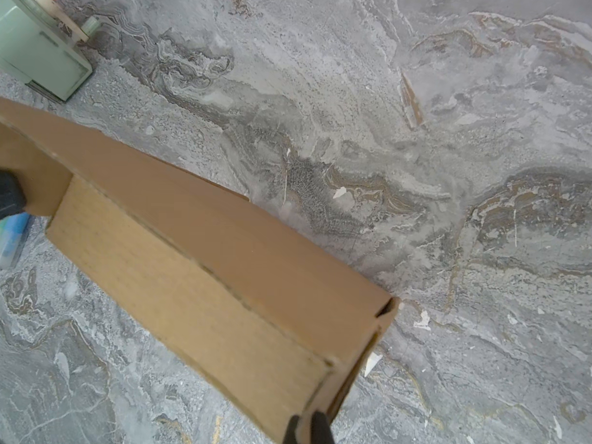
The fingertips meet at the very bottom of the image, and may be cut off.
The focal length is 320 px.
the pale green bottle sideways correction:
0.272m left
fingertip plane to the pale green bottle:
0.311m
